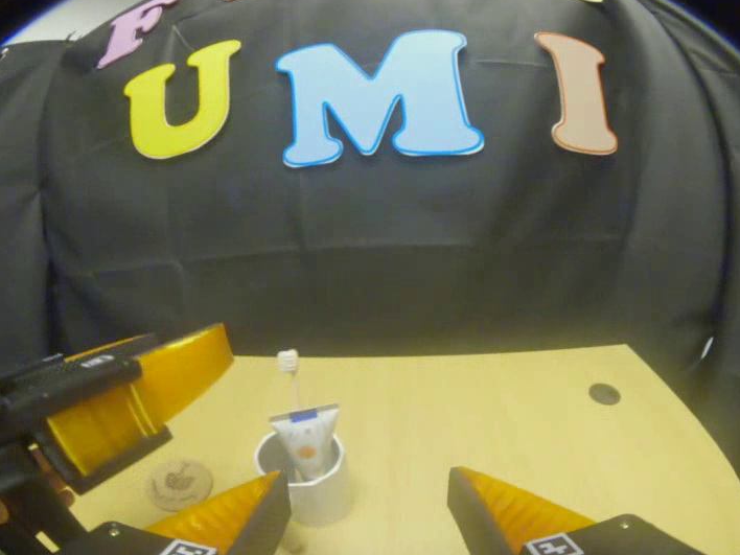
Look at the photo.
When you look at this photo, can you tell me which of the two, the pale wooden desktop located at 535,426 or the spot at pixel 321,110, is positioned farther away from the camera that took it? the spot at pixel 321,110
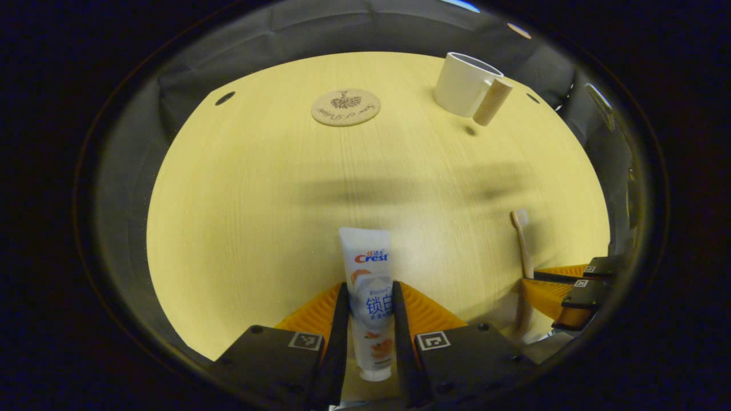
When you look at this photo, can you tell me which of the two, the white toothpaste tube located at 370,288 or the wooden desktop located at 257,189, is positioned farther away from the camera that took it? the wooden desktop
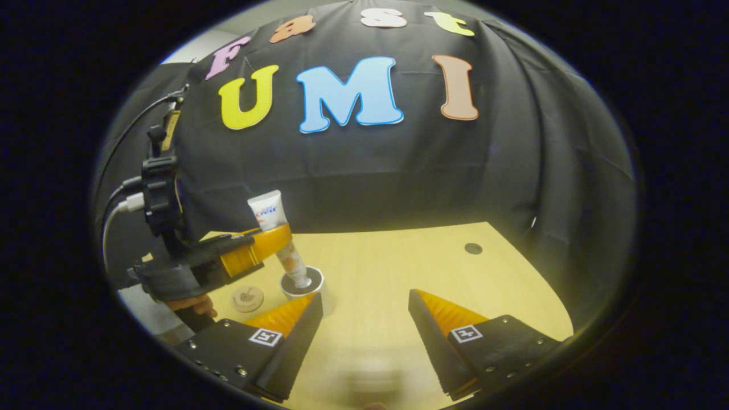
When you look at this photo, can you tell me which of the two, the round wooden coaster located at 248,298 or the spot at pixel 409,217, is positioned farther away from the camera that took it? the spot at pixel 409,217
